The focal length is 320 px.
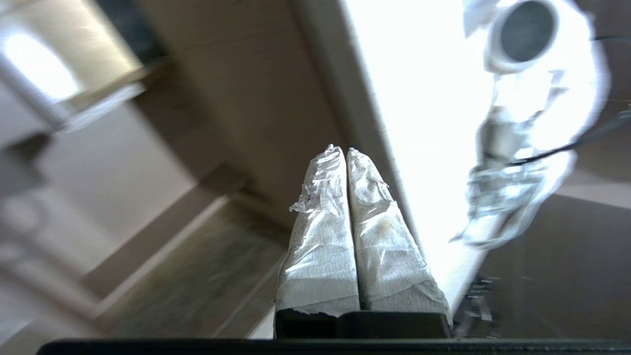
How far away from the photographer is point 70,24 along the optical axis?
538 mm

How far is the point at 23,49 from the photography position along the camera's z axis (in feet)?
1.647

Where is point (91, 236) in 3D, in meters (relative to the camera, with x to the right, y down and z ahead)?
(-0.444, 0.116, 0.621)

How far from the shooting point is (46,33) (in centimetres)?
51.7

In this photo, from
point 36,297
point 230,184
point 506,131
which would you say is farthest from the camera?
point 230,184

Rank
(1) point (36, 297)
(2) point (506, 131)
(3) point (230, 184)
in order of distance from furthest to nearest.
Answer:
(3) point (230, 184) > (1) point (36, 297) > (2) point (506, 131)

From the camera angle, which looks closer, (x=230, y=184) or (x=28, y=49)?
(x=28, y=49)

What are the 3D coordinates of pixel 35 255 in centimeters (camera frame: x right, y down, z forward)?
(-48.9, 13.4, 54.7)

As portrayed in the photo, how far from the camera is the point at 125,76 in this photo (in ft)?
1.950

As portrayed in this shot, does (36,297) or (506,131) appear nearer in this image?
(506,131)

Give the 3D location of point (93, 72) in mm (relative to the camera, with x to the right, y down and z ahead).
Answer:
(-410, -195, 578)

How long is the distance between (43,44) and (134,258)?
404 mm

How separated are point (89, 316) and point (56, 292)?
2.84 inches

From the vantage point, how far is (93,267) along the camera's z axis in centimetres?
63.3

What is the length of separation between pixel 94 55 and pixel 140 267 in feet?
1.318

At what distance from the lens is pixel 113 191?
0.632 m

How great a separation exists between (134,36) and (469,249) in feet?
2.313

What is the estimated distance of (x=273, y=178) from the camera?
1.893 ft

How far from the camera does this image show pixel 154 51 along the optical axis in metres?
0.652

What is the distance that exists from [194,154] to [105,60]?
249 millimetres

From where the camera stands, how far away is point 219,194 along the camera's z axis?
0.690 m

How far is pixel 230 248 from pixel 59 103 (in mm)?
422

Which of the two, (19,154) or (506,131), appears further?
(19,154)
